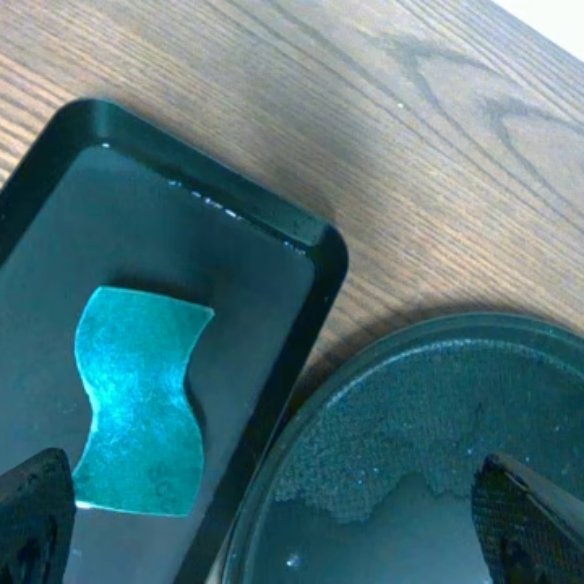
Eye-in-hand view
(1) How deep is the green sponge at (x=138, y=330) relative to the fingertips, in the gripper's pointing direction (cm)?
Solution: 17.6 centimetres ahead.
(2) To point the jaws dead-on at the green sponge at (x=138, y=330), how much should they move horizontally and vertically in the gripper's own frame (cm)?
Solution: The sideways and vertical offset from the gripper's axis to the green sponge at (x=138, y=330) is 7.3 centimetres to the left and 7.1 centimetres down.
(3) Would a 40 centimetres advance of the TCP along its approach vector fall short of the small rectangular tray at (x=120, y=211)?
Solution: nope
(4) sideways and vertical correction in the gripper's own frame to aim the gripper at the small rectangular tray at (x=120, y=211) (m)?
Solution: Go 0.095 metres to the left and 0.026 metres down.
